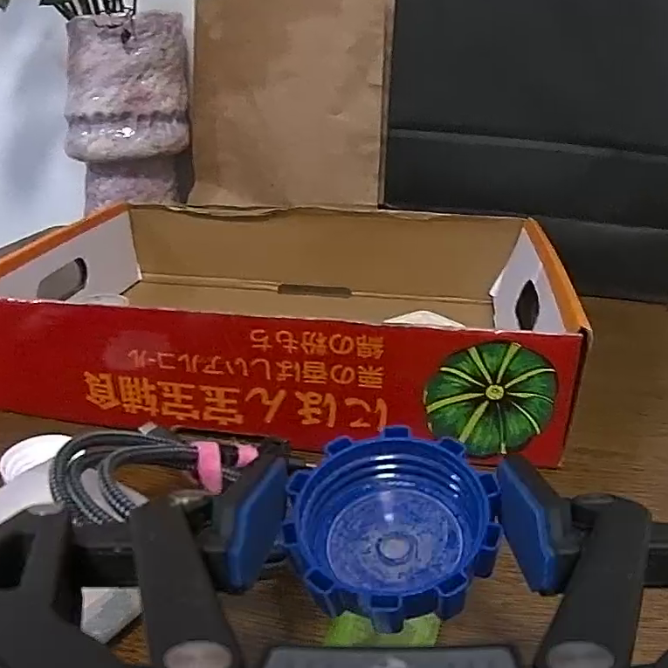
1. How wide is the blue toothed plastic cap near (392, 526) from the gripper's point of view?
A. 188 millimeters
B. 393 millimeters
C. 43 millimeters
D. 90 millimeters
C.
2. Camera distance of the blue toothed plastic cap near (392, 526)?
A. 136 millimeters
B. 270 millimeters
A.
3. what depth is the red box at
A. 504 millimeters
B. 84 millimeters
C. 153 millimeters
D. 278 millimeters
D.
